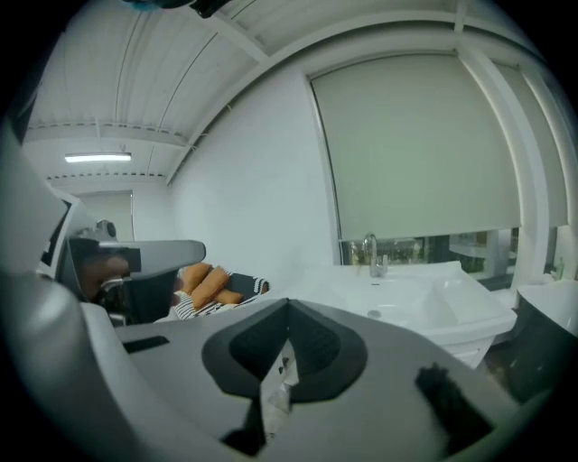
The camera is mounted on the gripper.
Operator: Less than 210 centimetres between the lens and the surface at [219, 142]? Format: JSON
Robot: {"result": true}
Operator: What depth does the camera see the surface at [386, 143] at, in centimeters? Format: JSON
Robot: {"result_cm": 72}
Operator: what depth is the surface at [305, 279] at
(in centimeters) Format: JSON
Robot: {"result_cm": 83}
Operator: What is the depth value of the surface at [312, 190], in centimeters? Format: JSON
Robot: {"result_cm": 88}
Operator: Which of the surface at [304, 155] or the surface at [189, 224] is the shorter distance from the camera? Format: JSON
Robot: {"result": "surface at [304, 155]"}
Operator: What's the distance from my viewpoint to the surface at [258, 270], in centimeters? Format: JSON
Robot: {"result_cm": 123}
